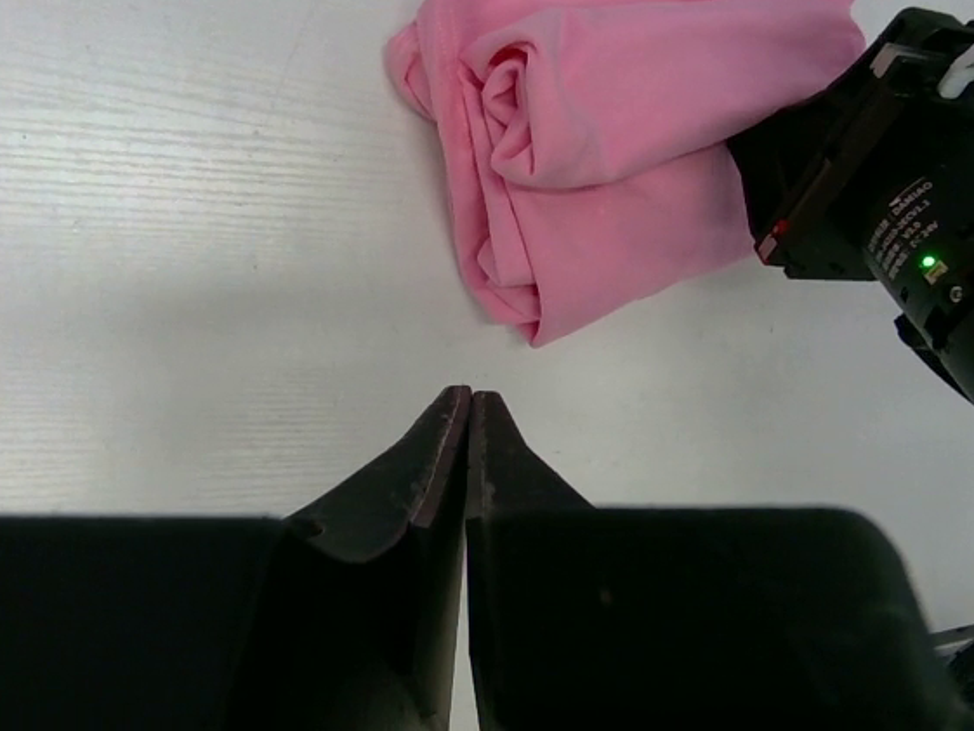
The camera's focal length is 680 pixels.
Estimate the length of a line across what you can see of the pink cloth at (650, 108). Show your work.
Actual span: about 20.1 cm
Endpoints: (448, 181), (860, 33)
Apparent span = sqrt((860 - 448)^2 + (181 - 33)^2) = 438 px
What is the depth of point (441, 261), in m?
0.32
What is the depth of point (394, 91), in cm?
30.3
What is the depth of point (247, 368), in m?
0.29
